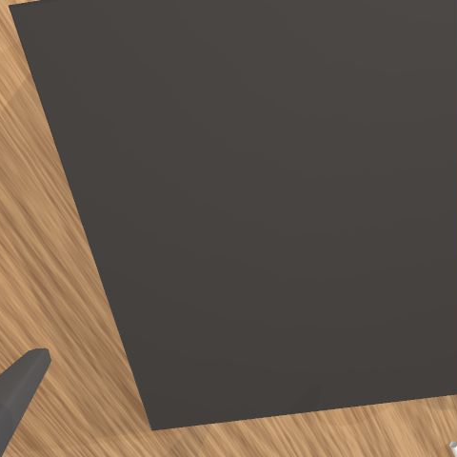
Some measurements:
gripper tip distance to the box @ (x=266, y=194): 6cm
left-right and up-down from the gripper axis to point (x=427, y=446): right by 7cm, down by 16cm
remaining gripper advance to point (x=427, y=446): 12cm
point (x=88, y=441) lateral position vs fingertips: left by 11cm
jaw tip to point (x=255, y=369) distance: 8cm
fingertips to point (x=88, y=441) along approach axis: 12cm
